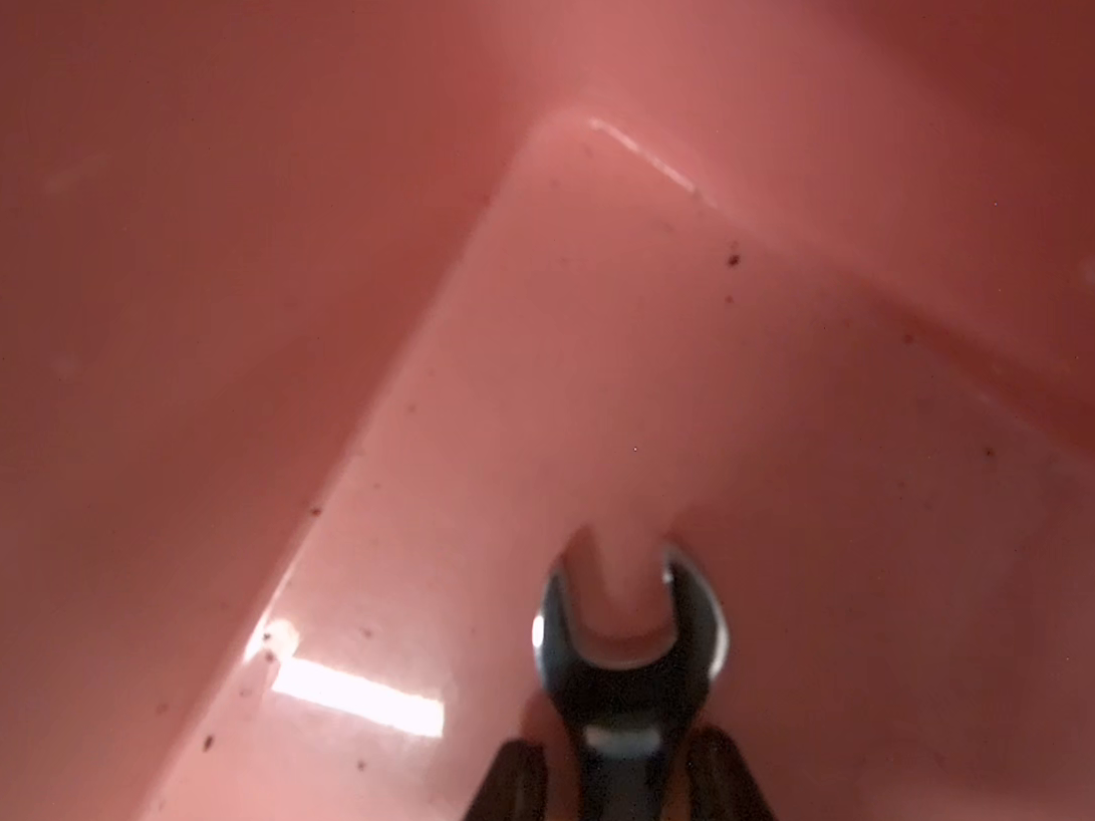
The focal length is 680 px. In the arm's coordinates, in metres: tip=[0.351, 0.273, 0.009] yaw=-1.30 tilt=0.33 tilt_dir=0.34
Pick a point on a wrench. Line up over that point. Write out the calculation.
Wrench: at (626, 711)
Where the gripper would land: (598, 774)
Error right in the picture ~ 0.004 m
Error up in the picture ~ 0.009 m
Picture right, in the arm's axes = (cos(yaw), sin(yaw)) = (cos(-1.30), sin(-1.30)) = (0.267, -0.964)
Picture up, in the arm's axes = (-sin(yaw), cos(yaw)) = (0.964, 0.267)
Move = error right * picture right + error up * picture up = 0.004 * (0.267, -0.964) + 0.009 * (0.964, 0.267) = (0.010, -0.001) m
Goal = tip + move = (0.351, 0.273) + (0.010, -0.001) = (0.361, 0.272) m
Length of the move = sqrt(0.010**2 + (-0.001)**2) = 0.010 m
Lined up before the move (within 0.02 m)? 0.010 < 0.02, so yes
